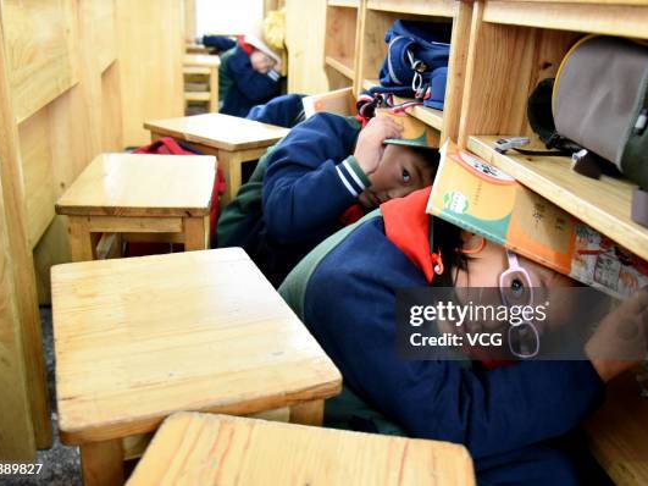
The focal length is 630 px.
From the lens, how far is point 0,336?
1.33 metres

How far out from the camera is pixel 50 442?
1.53m

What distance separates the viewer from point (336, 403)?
101cm

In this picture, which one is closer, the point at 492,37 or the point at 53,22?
the point at 492,37

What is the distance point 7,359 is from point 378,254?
2.85 ft

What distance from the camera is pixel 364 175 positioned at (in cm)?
150

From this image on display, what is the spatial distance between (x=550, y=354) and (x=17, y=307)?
1.09m

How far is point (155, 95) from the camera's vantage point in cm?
350

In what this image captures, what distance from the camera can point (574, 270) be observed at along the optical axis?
0.93 meters

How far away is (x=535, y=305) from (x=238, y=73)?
304cm

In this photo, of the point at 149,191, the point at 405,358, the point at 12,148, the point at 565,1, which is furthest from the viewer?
the point at 149,191

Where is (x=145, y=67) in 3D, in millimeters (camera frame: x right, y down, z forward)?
(-967, -951, 3444)

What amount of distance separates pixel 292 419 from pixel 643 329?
0.50 m

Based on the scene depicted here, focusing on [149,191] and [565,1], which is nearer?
[565,1]

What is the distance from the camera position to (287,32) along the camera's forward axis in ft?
11.2

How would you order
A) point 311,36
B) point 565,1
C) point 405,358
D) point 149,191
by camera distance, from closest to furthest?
point 565,1, point 405,358, point 149,191, point 311,36

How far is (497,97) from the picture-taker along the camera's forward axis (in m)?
1.06

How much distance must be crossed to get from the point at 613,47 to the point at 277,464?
0.62 meters

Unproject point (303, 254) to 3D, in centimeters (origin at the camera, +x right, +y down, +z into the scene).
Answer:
(-6, 3, 170)

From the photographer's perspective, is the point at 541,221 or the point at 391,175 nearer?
the point at 541,221

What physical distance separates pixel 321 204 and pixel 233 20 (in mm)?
3833

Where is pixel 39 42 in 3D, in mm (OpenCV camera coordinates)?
(-732, -517, 1634)

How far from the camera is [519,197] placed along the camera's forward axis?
93 cm
